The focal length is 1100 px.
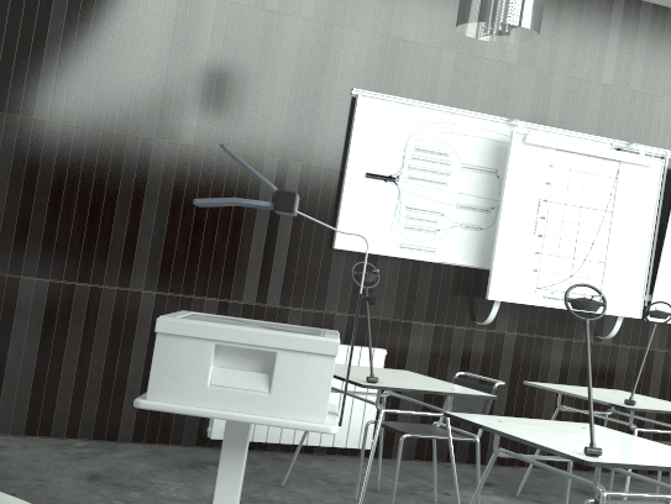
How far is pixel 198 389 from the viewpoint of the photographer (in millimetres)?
3288

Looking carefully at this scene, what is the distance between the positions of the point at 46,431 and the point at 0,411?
11.0 inches

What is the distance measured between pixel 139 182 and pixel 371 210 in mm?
1463

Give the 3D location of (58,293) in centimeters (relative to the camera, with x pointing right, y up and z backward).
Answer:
(-155, -23, -607)

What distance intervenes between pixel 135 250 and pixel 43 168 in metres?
0.69

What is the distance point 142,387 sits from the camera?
248 inches

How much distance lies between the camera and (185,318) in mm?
3388

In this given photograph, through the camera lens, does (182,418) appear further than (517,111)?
No

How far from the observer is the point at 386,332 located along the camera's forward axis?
6.90 meters

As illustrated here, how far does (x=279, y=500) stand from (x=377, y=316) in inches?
72.2

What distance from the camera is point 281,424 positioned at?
10.7 feet

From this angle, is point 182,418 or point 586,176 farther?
point 586,176

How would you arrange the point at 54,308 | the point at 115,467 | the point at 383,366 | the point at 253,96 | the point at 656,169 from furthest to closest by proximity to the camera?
1. the point at 656,169
2. the point at 383,366
3. the point at 253,96
4. the point at 54,308
5. the point at 115,467

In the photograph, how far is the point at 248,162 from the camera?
649 centimetres

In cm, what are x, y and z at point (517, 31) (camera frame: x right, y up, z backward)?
(81, 99, -493)

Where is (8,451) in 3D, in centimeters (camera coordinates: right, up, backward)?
(-168, -103, -558)

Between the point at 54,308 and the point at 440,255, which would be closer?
the point at 54,308

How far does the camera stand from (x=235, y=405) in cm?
329

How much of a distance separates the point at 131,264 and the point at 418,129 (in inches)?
78.9

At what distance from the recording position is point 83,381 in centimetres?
615

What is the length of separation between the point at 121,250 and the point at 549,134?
295 cm

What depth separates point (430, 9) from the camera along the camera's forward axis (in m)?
6.97

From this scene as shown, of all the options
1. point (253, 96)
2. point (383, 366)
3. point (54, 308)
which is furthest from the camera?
point (383, 366)
